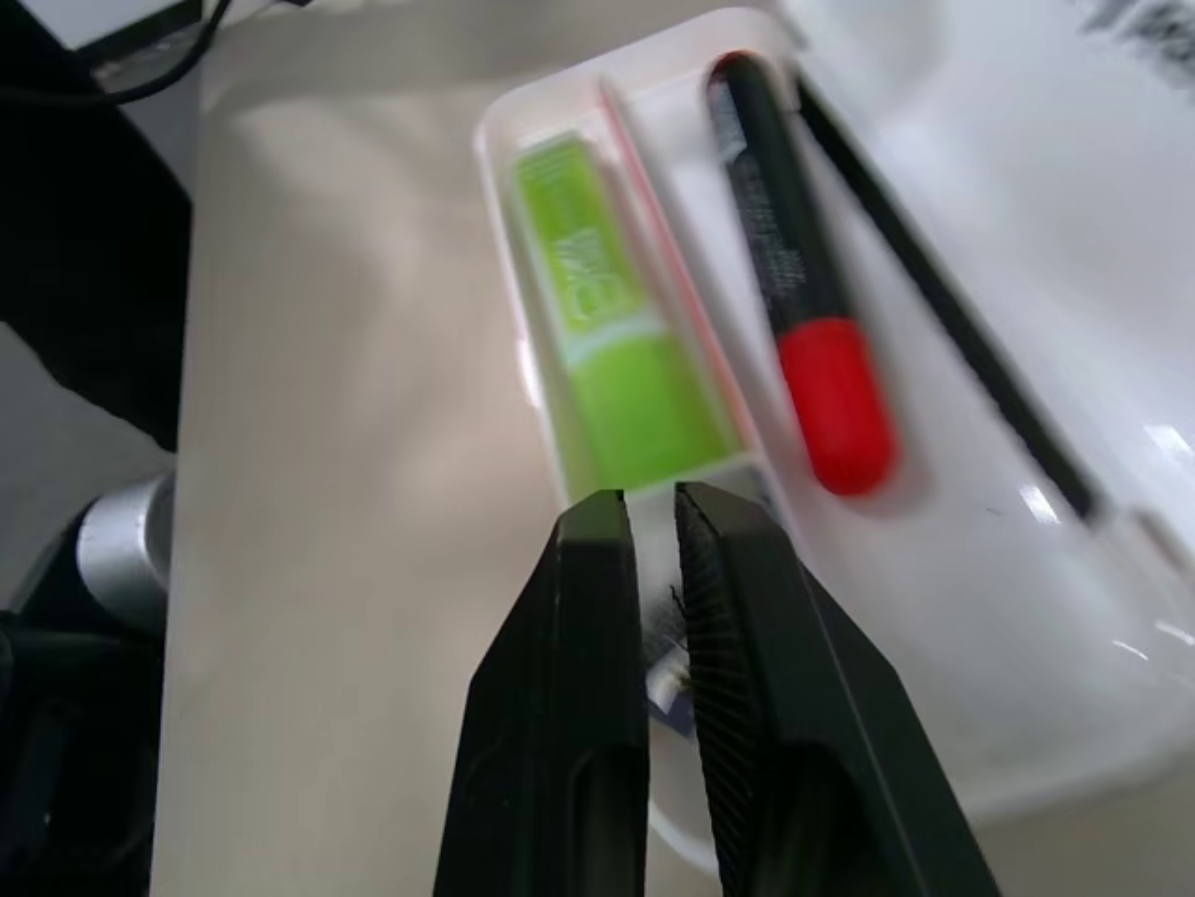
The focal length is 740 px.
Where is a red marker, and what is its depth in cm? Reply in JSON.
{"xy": [848, 434], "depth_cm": 12.5}
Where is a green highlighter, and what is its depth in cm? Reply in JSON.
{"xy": [654, 425], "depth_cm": 13.5}
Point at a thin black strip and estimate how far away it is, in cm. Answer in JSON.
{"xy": [940, 294], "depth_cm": 14.1}
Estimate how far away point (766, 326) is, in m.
0.150
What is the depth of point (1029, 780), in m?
0.101
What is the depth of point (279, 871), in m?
0.130
